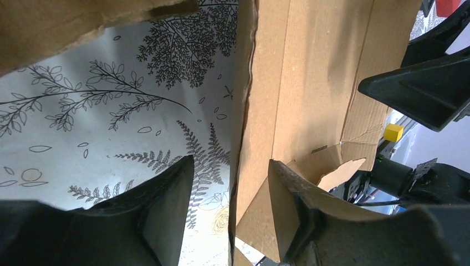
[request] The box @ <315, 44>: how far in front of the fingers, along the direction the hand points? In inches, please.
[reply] Roughly 4.9 in
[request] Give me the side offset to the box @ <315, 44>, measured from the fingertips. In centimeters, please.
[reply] Right: 7.6 cm
